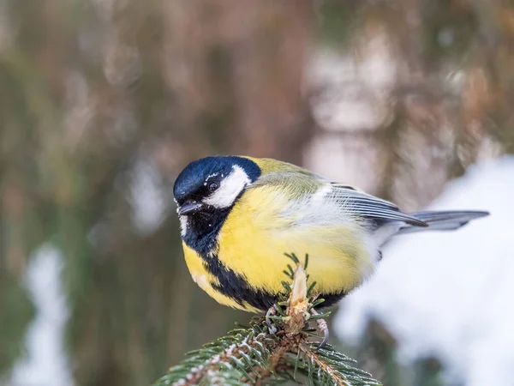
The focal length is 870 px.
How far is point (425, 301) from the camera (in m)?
0.383
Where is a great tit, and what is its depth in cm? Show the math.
Location: (283, 223)
Endpoints: (181, 226), (484, 215)
Apparent size = √((484 - 181)² + (226 - 215)²) = 303 px
True size ≈ 12.0 cm
Depth = focal length × true size / apparent size = 870 × 12.0 / 303 = 34.5 cm
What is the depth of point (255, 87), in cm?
46.7
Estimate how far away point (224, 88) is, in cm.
47.6
